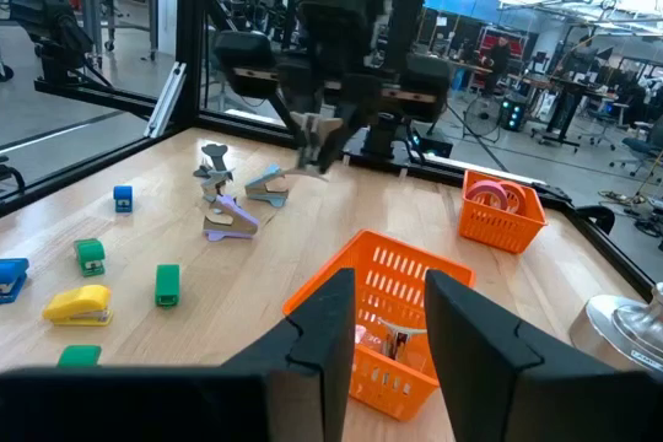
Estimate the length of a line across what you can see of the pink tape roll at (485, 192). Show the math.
True span ≈ 5.6 cm
Edges: (470, 187), (507, 198)
Apparent span = √((507 - 470)² + (198 - 187)²) = 39 px
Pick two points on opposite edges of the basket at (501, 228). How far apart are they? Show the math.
True span ≈ 10.3 cm
Edges: (463, 202), (542, 226)
Apparent span = √((542 - 463)² + (226 - 202)²) = 83 px
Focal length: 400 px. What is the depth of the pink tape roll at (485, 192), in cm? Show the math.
Distance from the camera = focal length · true span / apparent span = 400 · 5.6 / 39 = 57.4 cm
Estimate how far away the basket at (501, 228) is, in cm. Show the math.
Distance from the camera = focal length · true span / apparent span = 400 · 10.3 / 83 = 49.6 cm
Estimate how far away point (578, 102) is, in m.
3.87
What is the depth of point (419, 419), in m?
0.27
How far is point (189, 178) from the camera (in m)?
0.53
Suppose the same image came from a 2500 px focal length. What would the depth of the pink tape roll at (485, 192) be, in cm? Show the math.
Distance from the camera = focal length · true span / apparent span = 2500 · 5.6 / 39 = 359.0 cm
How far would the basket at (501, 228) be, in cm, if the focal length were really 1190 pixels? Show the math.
Distance from the camera = focal length · true span / apparent span = 1190 · 10.3 / 83 = 147.7 cm
